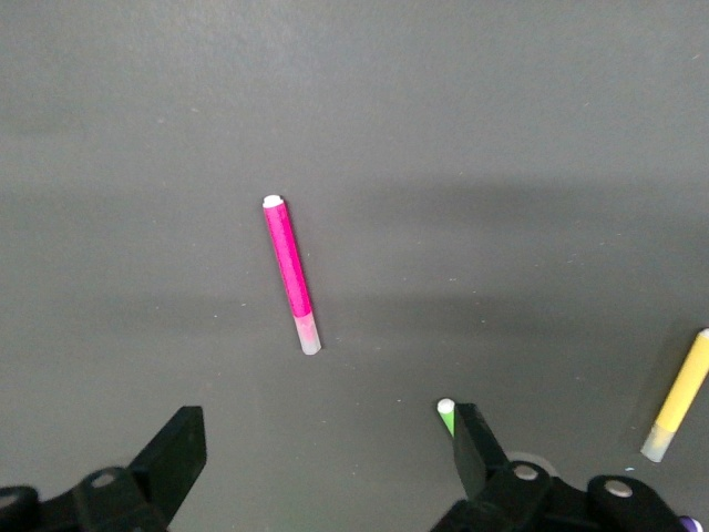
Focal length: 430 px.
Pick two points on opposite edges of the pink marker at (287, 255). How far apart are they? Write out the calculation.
True span ≈ 13.5 cm
Edge pixels: (271, 195), (314, 354)
Apparent span = sqrt((314 - 271)^2 + (354 - 195)^2) = 165 px
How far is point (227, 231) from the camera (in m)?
0.330
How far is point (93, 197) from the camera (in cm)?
32.4
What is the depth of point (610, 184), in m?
0.304
